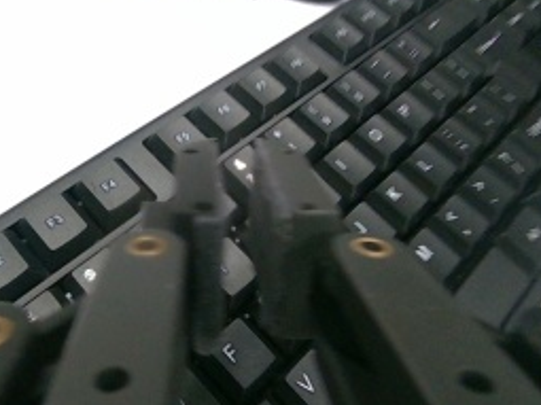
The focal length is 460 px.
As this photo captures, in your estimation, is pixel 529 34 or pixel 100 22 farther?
pixel 529 34

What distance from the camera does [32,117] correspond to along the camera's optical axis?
0.158m

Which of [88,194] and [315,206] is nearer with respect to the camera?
[315,206]

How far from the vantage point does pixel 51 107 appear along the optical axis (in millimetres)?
163

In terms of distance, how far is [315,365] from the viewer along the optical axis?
122mm

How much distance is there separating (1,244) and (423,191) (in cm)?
13.4

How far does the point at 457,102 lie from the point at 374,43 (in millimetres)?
40

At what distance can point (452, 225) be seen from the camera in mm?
160

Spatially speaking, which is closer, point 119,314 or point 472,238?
point 119,314

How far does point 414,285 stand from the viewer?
72mm

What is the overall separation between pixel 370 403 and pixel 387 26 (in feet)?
0.563

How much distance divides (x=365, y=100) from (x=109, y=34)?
0.109 m

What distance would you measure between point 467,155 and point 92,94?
141 mm

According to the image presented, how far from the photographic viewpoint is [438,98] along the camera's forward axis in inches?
7.44

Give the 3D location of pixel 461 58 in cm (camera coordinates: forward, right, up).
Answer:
(20.3, 7.6, 5.9)

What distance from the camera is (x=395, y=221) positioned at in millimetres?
157

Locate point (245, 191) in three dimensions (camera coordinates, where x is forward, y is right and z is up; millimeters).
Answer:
(140, -8, 3)

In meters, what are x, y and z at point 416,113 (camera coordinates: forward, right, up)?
(0.182, 0.053, 0.033)

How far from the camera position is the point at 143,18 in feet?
0.660

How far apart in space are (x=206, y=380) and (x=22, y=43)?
0.152 m

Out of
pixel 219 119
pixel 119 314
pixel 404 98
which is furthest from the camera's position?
pixel 404 98

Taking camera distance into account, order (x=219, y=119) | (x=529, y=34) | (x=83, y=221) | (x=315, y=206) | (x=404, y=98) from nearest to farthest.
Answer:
(x=315, y=206)
(x=83, y=221)
(x=219, y=119)
(x=404, y=98)
(x=529, y=34)

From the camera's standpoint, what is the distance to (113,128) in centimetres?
16.5
